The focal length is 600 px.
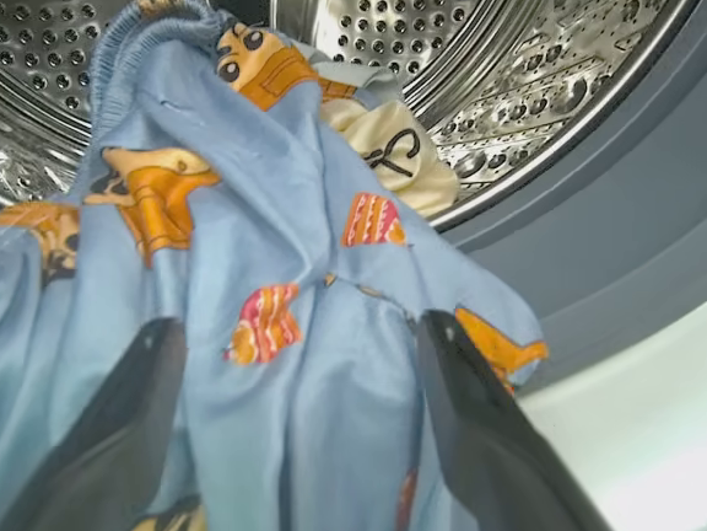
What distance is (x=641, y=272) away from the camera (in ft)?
0.529

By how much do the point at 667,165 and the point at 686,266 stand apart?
0.123ft

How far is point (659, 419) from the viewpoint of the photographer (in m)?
0.192

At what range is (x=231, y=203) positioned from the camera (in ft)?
0.443

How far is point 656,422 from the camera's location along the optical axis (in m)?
0.192

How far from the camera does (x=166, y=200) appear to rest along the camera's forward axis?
5.39 inches

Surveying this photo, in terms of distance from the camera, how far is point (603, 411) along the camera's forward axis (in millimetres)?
184

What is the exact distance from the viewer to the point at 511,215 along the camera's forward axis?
0.690 feet

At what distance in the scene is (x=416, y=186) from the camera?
0.230 m

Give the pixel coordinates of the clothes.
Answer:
(268, 203)

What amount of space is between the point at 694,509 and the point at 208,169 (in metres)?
0.187

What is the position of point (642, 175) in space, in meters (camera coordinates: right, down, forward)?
(0.087, -0.027, 0.183)

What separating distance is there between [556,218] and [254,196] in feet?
0.353

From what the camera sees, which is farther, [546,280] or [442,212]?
[442,212]

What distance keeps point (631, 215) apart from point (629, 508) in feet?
0.319

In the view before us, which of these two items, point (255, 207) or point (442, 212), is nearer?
point (255, 207)

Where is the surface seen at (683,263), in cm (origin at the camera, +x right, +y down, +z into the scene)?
(8.4, -0.1, 15.7)
